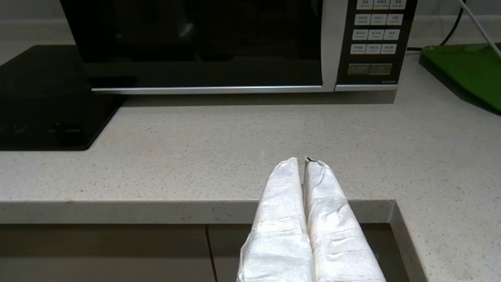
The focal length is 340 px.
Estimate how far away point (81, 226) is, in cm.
43.5
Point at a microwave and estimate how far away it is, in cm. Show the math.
Position in the image: (161, 46)
Endpoints: (77, 47), (406, 47)
Size in the image = 406 − 77 = 329 px
Actual size ≈ 47.7 cm
Depth = focal length × actual size ÷ size in the image = 340 × 47.7 ÷ 329 = 49.3 cm
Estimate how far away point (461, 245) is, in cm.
33.2
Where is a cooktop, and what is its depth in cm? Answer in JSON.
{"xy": [28, 108], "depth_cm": 54.0}
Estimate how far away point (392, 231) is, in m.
0.41
